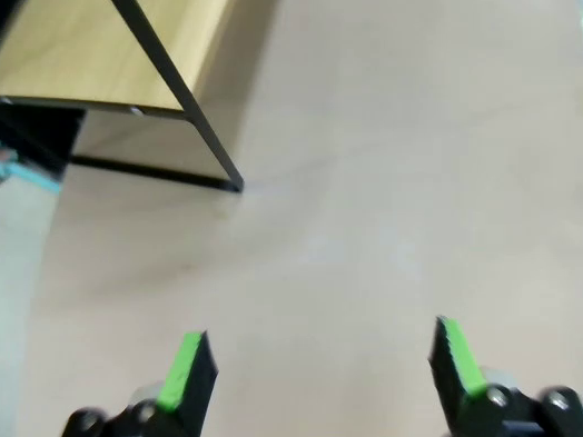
<question>Q: distance between the shelf at pixel [112, 31] and the surface at [73, 359]?
(A) 16 centimetres
(B) 31 centimetres
(C) 9 centimetres
(D) 5 centimetres</question>
<answer>(B) 31 centimetres</answer>
<question>What's the as-the-crow-flies distance from the surface at [490, 346] to the surface at [346, 149]?
(A) 23 centimetres
(B) 11 centimetres
(C) 5 centimetres
(D) 2 centimetres</question>
<answer>(A) 23 centimetres</answer>
<question>How far would I have to move to get from the surface at [7, 319] to the surface at [341, 414] in a straight line?
(A) 69 centimetres
(B) 47 centimetres
(C) 153 centimetres
(D) 103 centimetres</question>
<answer>(C) 153 centimetres</answer>
<question>The shelf at pixel [112, 31] is how far from the camera?
(A) 14 centimetres
(B) 8 centimetres
(C) 4 centimetres
(D) 24 centimetres</question>
<answer>(D) 24 centimetres</answer>
<question>What's the depth of the surface at [65, 259] in this frame?
(A) 17 centimetres
(B) 37 centimetres</question>
<answer>(B) 37 centimetres</answer>
<question>Depth estimate for the surface at [490, 346], please.
(A) 23 centimetres
(B) 33 centimetres</question>
<answer>(B) 33 centimetres</answer>
